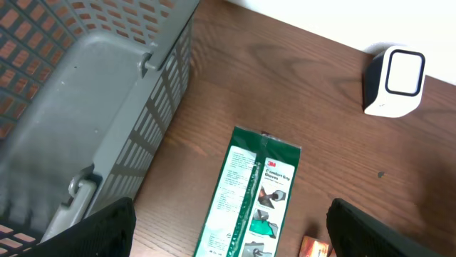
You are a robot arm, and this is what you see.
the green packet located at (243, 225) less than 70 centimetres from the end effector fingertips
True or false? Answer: true
